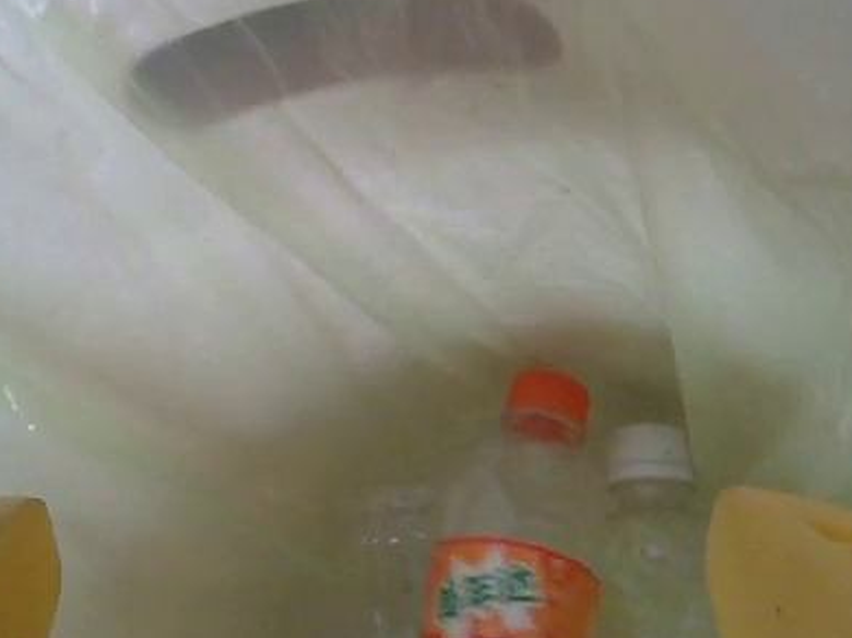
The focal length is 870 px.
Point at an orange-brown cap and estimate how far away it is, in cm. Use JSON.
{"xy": [538, 390], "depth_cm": 26.5}
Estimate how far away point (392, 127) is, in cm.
18.9
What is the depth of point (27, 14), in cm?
15.3
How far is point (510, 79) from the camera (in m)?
0.166
